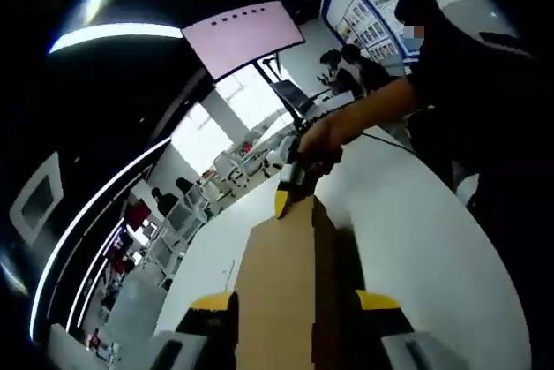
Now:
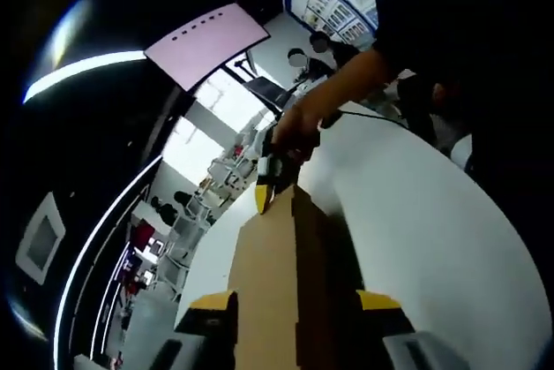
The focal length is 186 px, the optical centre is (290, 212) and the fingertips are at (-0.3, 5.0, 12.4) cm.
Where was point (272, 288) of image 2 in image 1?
[286, 292]
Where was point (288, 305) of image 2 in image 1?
[303, 309]
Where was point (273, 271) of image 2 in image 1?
[289, 277]
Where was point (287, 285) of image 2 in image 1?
[303, 291]
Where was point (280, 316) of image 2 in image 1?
[294, 319]
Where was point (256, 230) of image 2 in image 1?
[269, 233]
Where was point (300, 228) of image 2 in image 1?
[318, 239]
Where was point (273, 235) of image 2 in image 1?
[288, 241]
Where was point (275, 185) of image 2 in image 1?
[295, 194]
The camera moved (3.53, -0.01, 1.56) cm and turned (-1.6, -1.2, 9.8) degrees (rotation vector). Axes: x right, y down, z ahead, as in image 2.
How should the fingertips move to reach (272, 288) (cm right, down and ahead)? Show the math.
Match in image 1: (286, 292)
Lens distortion: too large to triangulate
Depth by eye ≈ 19.5 cm
Right of the camera ≈ -2.0 cm
Down from the camera ≈ 8.4 cm
From the fingertips = (right, down, depth) - fingertips = (-2.0, 8.4, 19.5) - (-0.3, 5.0, 12.4) = (-1.7, 3.4, 7.1) cm
Between the fingers? no
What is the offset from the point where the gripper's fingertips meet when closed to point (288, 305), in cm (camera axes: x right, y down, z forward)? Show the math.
Match in image 1: (303, 309)
Lens distortion: too large to triangulate
Depth by eye ≈ 16.3 cm
Right of the camera ≈ -0.1 cm
Down from the camera ≈ 8.9 cm
From the fingertips = (right, down, depth) - fingertips = (-0.1, 8.9, 16.3) - (-0.3, 5.0, 12.4) = (0.2, 3.9, 3.9) cm
Between the fingers? no
